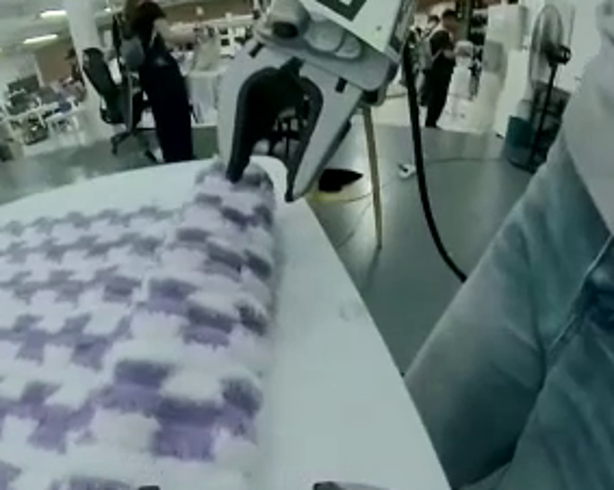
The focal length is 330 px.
### farther from camera: pixel [59, 415] or pixel [105, 295]?
Pixel [105, 295]

### I need to know which is nearer the camera, pixel [50, 347] or pixel [504, 163].
Pixel [50, 347]

### Give the depth of pixel [50, 449] relative to the camera.
11.6 cm

### Which one is more in the foreground, pixel [44, 376] or pixel [465, 198]?
Pixel [44, 376]

